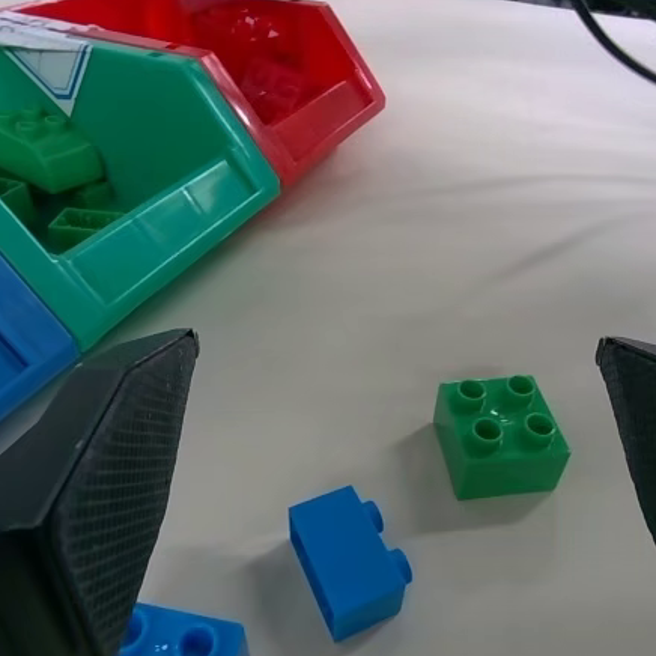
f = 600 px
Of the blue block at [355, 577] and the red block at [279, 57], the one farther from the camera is the red block.
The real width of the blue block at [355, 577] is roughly 2.1 cm.
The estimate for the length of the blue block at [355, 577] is 3.4 cm.
